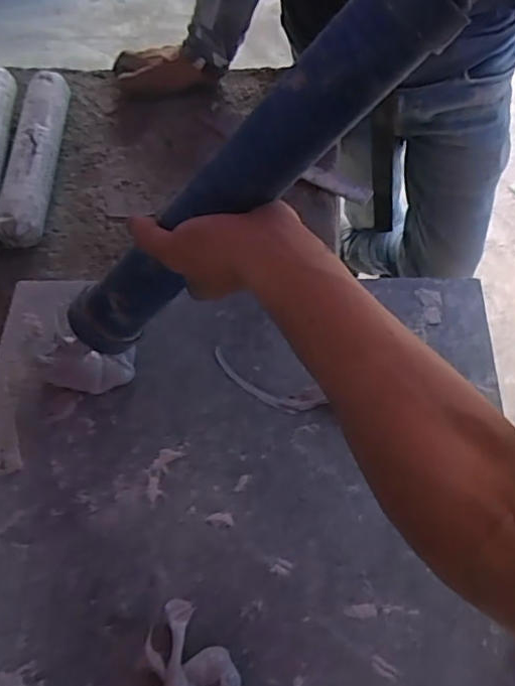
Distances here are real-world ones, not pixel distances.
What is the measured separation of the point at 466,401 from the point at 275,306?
4.99 inches

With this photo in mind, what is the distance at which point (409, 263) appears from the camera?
98.3 cm

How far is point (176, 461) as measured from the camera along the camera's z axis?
53.3 cm

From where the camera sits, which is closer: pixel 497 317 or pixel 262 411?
pixel 262 411

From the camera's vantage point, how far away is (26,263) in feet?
2.185

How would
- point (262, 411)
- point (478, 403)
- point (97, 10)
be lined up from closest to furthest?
1. point (478, 403)
2. point (262, 411)
3. point (97, 10)

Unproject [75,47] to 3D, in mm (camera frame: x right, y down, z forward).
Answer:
(-648, -1062, 2110)

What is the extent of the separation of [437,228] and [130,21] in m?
1.723

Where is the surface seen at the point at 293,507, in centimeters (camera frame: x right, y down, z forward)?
(3.3, 14.3, 50.5)

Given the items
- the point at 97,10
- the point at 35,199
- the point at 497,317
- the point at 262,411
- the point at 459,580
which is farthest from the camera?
the point at 97,10

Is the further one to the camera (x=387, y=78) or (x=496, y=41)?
(x=496, y=41)

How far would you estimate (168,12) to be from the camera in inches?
84.35

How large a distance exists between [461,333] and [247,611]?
32.5cm

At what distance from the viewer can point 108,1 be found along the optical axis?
2.192 m

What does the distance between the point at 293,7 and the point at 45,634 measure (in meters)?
0.756

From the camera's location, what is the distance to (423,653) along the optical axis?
442mm

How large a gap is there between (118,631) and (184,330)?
10.70 inches

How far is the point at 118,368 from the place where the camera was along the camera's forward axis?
57.4cm

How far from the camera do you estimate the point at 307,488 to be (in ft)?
1.678

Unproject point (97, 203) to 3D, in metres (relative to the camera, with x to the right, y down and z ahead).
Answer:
(-0.191, -0.169, 0.712)

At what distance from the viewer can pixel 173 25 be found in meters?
2.127

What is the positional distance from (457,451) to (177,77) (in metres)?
0.654

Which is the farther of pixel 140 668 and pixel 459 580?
pixel 140 668
